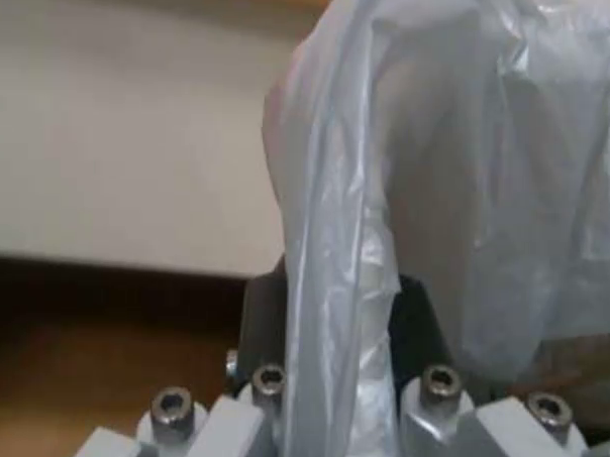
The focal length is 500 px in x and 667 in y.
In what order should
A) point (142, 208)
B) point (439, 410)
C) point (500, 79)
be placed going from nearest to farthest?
point (439, 410) < point (500, 79) < point (142, 208)

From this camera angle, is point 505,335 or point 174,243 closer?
point 505,335

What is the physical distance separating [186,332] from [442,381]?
1.751 ft

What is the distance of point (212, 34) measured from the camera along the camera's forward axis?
0.28 metres

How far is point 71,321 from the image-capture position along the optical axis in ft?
1.86

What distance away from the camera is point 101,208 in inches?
12.01

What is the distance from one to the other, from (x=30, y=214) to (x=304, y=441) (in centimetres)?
26.7

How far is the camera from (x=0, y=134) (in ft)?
0.90

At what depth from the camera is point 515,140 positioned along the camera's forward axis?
148 mm

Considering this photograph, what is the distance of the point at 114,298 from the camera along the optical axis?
609 millimetres

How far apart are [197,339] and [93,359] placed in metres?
0.12

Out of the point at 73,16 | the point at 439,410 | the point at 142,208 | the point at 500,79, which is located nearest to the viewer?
the point at 439,410

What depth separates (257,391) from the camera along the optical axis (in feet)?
0.33

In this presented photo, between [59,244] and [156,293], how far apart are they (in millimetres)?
327

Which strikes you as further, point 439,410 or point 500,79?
point 500,79

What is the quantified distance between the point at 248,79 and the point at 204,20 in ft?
0.11

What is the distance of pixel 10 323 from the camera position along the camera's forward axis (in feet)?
1.78

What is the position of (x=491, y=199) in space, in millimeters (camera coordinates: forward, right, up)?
(152, 57, 7)

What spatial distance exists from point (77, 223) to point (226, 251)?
9.6 cm

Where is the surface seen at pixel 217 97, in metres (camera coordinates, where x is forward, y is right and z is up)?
(0.292, -0.051, 0.058)

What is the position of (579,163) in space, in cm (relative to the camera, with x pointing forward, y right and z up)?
(15.0, 8.2, 1.4)

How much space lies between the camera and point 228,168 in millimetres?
311

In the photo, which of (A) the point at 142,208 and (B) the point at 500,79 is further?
(A) the point at 142,208
